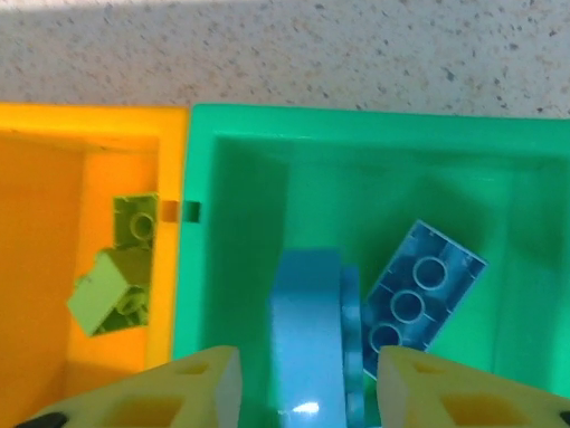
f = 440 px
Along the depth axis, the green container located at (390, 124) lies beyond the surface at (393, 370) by 0.042 m.
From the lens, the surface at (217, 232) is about 0.144 m away.
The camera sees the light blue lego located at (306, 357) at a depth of 0.101 m.
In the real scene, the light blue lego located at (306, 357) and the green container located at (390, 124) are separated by 0.067 m, point to point.
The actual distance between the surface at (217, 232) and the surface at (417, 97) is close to 0.113 m.
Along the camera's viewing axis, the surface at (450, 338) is 0.187 m out.
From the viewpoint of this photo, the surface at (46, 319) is 0.235 m away.
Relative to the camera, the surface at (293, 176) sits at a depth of 0.206 m.
